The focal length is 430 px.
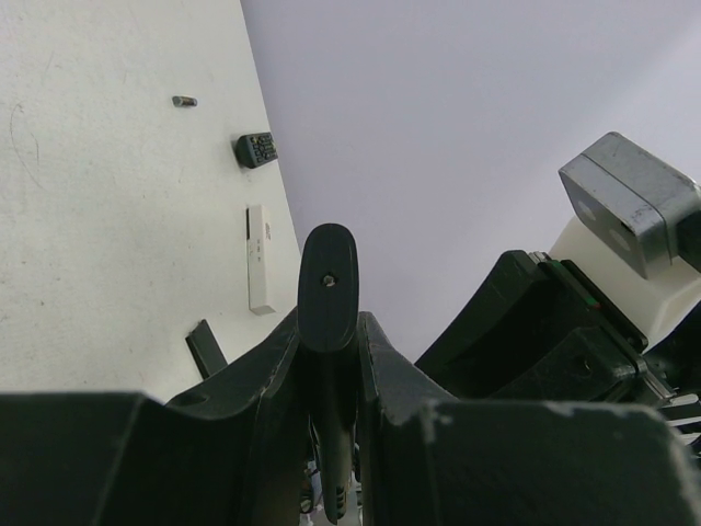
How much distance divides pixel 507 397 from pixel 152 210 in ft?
1.069

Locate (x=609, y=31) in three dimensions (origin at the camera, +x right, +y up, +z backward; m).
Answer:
(0.457, 0.414, -0.744)

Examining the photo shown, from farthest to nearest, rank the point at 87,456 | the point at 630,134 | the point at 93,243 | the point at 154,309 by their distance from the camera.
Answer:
the point at 630,134, the point at 154,309, the point at 93,243, the point at 87,456

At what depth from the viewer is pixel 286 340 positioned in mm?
110

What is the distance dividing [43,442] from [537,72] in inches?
35.29

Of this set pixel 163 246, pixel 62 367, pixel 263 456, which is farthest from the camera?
pixel 163 246

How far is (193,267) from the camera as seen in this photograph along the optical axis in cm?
42.4

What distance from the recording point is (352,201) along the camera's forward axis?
2.726 ft

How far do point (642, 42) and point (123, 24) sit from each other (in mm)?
815

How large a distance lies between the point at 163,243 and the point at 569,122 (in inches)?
28.47

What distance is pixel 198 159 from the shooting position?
0.487 metres

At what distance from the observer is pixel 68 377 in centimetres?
25.3

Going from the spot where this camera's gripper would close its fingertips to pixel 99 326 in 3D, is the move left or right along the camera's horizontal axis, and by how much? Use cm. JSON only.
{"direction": "left", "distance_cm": 16.2}

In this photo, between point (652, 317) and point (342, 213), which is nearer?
point (652, 317)

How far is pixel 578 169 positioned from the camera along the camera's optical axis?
151 mm

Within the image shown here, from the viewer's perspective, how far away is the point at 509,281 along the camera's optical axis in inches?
7.33

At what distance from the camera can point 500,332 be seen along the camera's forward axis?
19.0cm

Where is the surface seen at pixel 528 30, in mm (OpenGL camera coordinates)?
(322, 425, -761)

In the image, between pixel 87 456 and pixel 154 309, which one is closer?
pixel 87 456

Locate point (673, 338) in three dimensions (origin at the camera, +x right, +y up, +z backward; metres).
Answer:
(0.155, -0.033, -0.203)

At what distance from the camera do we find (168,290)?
0.373 meters

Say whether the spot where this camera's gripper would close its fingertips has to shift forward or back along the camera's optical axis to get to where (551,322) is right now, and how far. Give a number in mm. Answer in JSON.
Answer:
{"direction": "forward", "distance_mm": 36}

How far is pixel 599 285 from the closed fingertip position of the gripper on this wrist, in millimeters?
110

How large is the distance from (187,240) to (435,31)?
63.0 cm

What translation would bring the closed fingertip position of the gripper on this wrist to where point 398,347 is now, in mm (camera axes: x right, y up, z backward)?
(103, -139, -695)

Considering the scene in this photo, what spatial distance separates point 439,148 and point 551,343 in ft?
2.205

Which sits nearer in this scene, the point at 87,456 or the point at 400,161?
the point at 87,456
